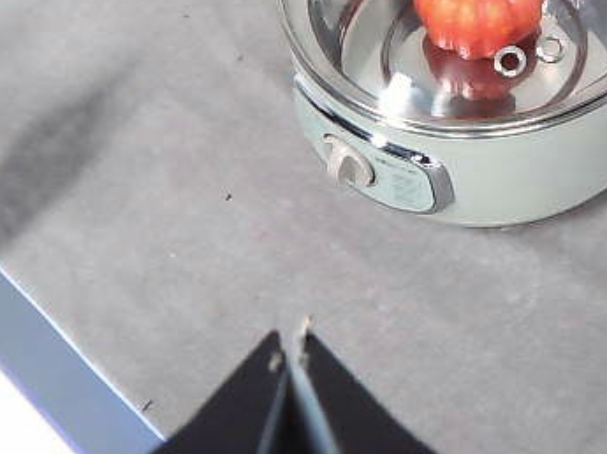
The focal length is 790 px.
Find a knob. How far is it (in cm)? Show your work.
Location: (349, 166)
Edges: (324, 148), (370, 185)
Span in pixels = √((370 - 324)² + (185 - 148)²) = 59 px
Real span ≈ 3.7 cm
Depth = focal length · real span / span in pixels = 790 · 3.7 / 59 = 49.5 cm
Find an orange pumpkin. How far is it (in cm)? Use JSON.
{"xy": [477, 7], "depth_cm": 48.3}
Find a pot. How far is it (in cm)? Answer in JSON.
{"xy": [509, 138], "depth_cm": 40.8}
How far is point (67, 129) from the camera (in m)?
0.647
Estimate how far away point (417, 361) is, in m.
0.502
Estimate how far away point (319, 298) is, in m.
0.535
